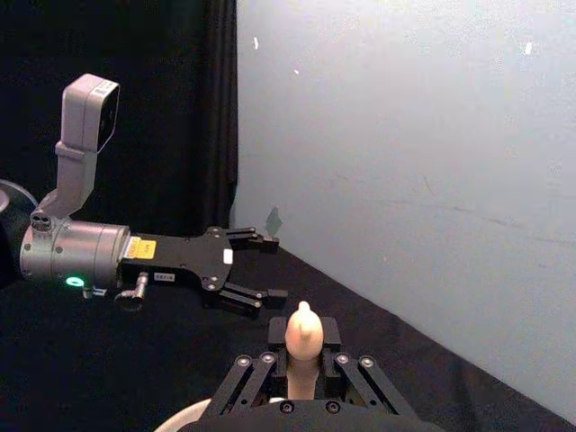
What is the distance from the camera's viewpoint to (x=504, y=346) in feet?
1.319

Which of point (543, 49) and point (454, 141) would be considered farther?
point (454, 141)

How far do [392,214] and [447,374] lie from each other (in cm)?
22.4

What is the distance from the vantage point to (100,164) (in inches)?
33.81

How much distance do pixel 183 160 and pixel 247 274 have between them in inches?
17.39

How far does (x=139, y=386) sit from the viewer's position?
0.354 meters

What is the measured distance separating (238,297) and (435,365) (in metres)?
0.262

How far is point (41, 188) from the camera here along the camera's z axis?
820 mm

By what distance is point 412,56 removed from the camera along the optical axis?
1.564 ft

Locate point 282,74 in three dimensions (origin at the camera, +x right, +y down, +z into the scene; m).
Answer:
(-0.008, -0.300, 0.745)

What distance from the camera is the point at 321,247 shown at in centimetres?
67.3

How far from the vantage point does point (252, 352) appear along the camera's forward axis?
0.419 meters

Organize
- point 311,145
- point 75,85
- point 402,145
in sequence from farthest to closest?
1. point 311,145
2. point 402,145
3. point 75,85

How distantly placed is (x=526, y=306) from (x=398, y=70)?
34.1cm

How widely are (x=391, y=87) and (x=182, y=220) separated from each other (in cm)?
67.2

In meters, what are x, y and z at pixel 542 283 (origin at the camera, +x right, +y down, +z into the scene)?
(0.267, 0.070, 0.366)

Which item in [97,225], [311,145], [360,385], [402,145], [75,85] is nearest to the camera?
[360,385]

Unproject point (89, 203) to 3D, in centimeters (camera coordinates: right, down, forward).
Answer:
(-48.5, -3.1, 86.9)

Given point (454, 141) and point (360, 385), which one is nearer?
point (360, 385)

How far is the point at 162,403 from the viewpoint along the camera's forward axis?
1.094 feet

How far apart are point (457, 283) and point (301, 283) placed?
0.857ft

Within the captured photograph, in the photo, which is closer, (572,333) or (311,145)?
(572,333)

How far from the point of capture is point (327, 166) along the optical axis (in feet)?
2.112
